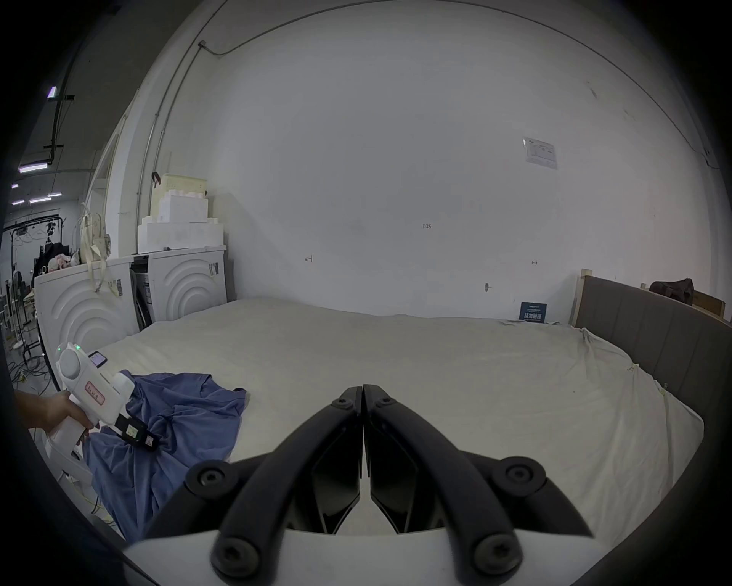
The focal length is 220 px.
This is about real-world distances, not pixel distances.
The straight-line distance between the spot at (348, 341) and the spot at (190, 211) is 118 centimeters.
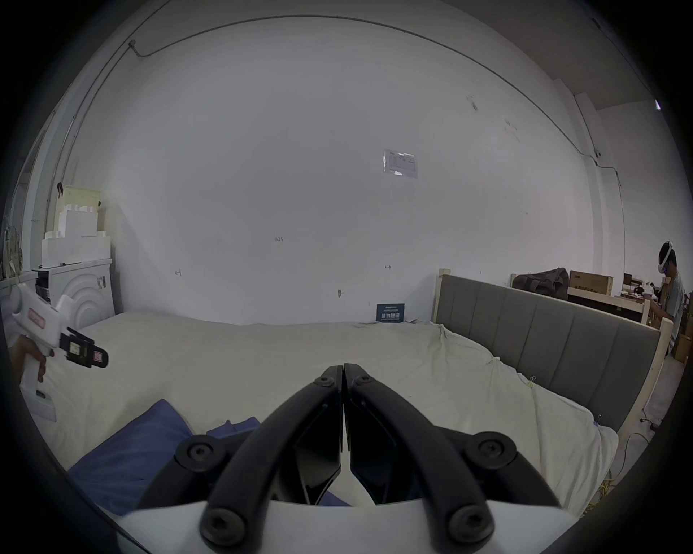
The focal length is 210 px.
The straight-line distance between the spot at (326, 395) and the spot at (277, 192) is 112 centimeters.
